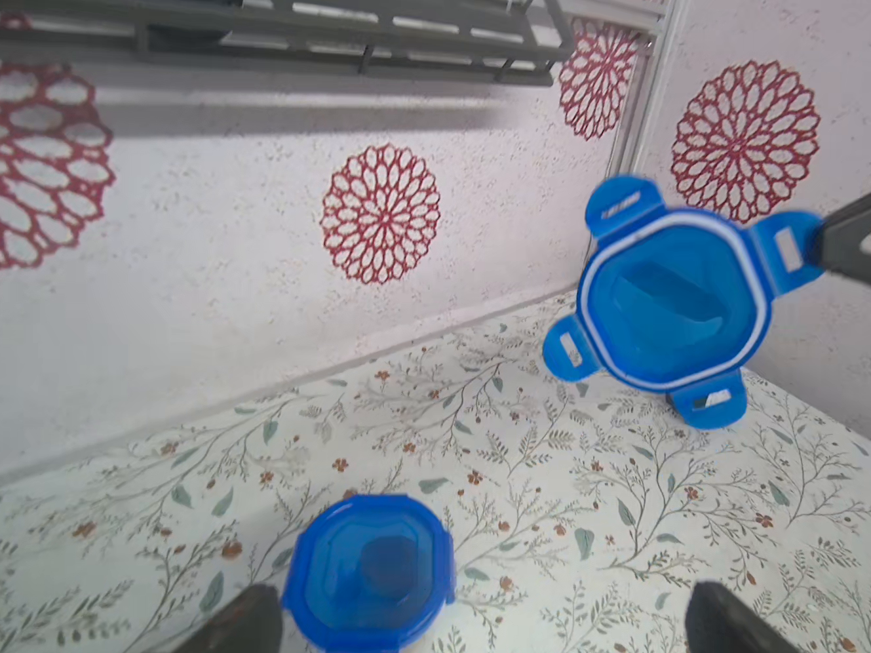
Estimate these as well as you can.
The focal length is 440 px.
**Question:** fingertips—the lid at (371,580) distance (mm)? Number only.
**Answer:** 160

